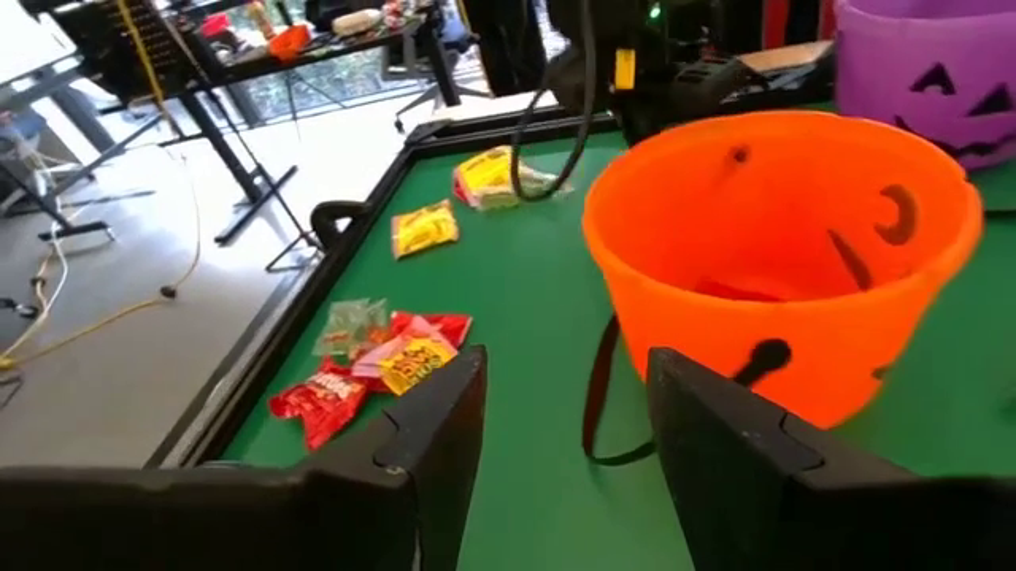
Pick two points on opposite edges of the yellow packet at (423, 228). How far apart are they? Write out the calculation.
Physical size ~ 7.2 cm
Endpoints: (392, 238), (453, 219)
Size in pixels = sqrt((453 - 392)**2 + (238 - 219)**2) = 64 px
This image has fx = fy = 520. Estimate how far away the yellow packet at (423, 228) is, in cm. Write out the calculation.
Depth = focal length * physical size / size in pixels = 520 * 7.2 / 64 = 58.5 cm
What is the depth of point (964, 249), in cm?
20.4
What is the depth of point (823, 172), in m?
0.314
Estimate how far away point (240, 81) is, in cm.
202.4
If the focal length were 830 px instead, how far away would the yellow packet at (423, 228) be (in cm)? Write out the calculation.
Depth = focal length * physical size / size in pixels = 830 * 7.2 / 64 = 93.4 cm
